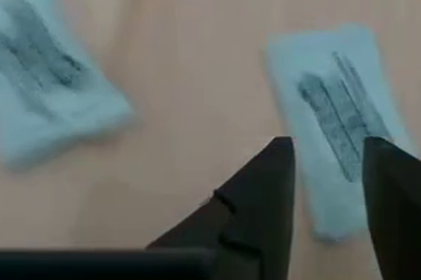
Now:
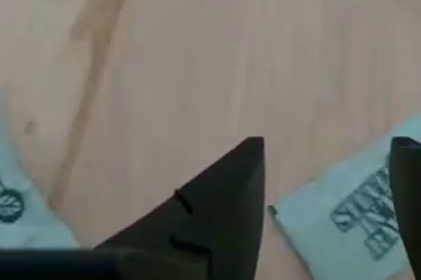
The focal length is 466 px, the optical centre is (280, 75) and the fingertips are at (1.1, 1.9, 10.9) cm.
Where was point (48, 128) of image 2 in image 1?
[100, 11]
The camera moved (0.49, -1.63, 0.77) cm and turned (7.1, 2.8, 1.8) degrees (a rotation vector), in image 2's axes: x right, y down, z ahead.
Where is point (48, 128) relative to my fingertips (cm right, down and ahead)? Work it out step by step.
Match in image 1: (100, 11)
Lens distortion: small
Without the rotation = (100, 11) rotated by (-7.1, -2.8, -1.8) degrees = (74, 75)
Disparity in y = 75 − 128 = -53 px
Pixels from centre = 75 − 75 = 0 px
Depth = (focal length × move down − pixels from centre × move ahead) / disparity = (466 × (-1.63) − 0 × 0.77) / (-53) = (-759.58 − 0) / (-53) = -759.58 / (-53) = 14.3 cm
Right of the camera = (x − centre x) × depth / focal length = (48 − 280) × 14.3 / 466 = -7.1 cm
Down from the camera = (y − centre y) × depth / focal length = (128 − 75) × 14.3 / 466 = 1.6 cm
From the fingertips = (right, down, depth) − fingertips = (-7.1, 1.6, 14.3) − (1.1, 1.9, 10.9) = (-8.2, -0.3, 3.4) cm
Between the fingers? no
